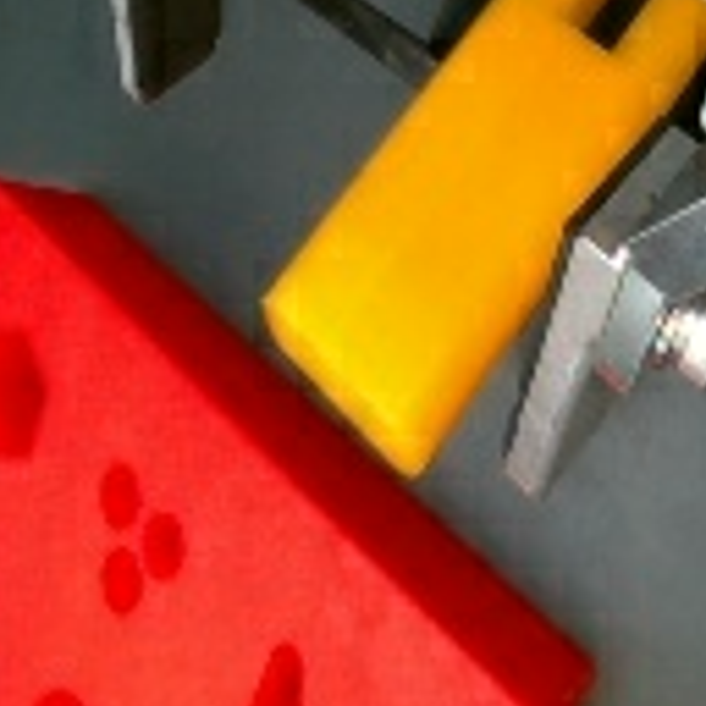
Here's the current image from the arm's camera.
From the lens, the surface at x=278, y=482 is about 23.5 cm away.
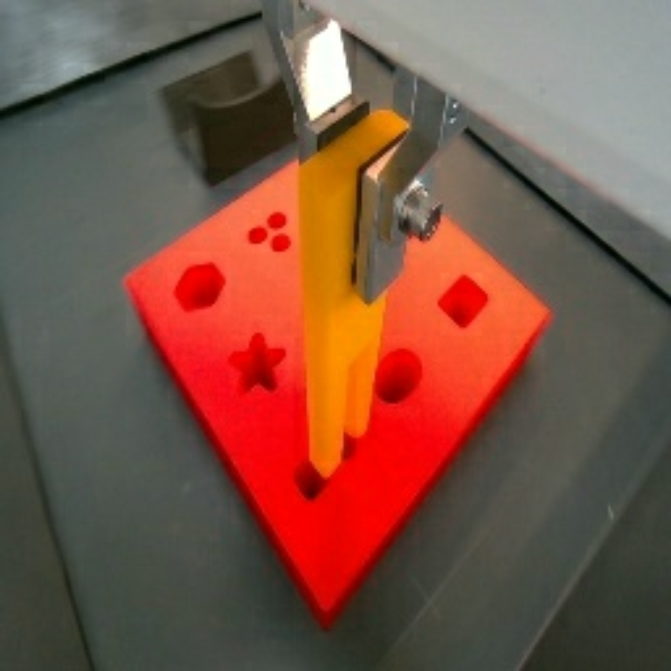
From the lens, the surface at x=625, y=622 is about 21.1 cm away.
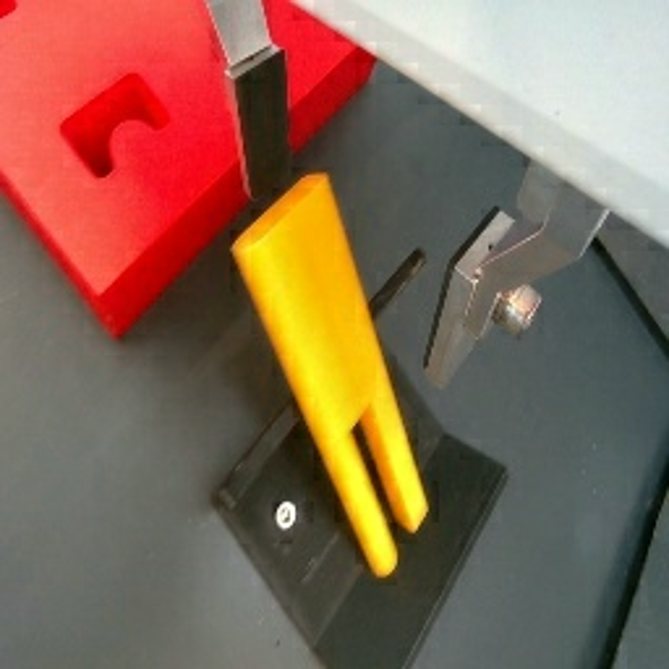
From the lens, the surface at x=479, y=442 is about 26.6 cm away.
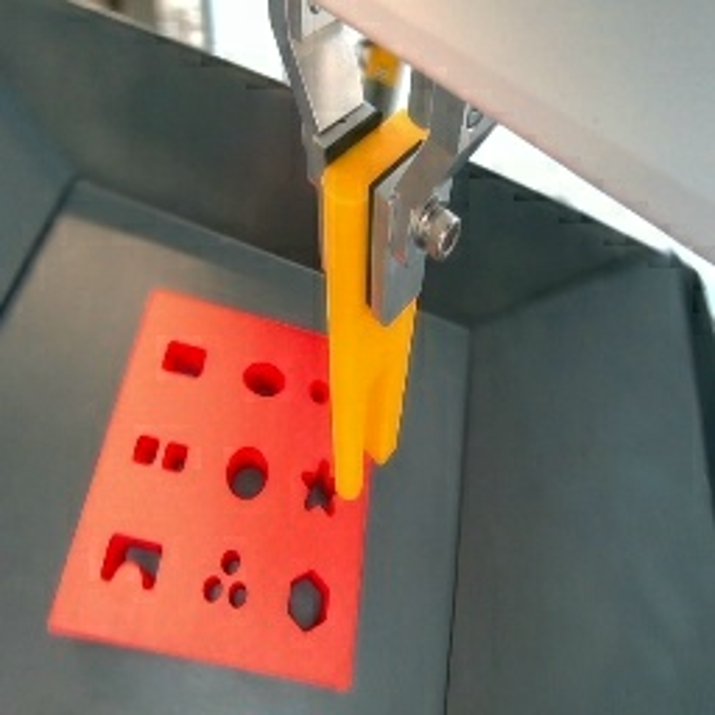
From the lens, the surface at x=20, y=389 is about 41.4 cm away.
